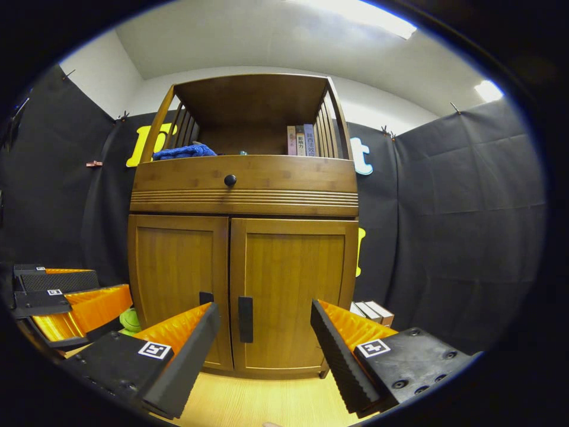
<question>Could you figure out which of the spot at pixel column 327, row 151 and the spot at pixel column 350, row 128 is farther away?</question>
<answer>The spot at pixel column 350, row 128</answer>
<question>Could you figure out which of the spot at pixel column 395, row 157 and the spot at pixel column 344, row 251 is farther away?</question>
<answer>The spot at pixel column 395, row 157</answer>
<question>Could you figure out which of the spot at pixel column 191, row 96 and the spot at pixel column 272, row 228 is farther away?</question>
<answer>The spot at pixel column 191, row 96</answer>
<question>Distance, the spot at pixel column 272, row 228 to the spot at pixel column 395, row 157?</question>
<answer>Roughly 120.8 centimetres</answer>
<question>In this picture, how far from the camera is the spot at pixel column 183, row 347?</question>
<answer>Roughly 6.8 centimetres</answer>
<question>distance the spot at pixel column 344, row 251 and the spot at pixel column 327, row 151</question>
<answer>Roughly 43.5 centimetres</answer>
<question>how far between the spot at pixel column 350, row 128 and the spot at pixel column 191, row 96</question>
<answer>Roughly 101.9 centimetres</answer>
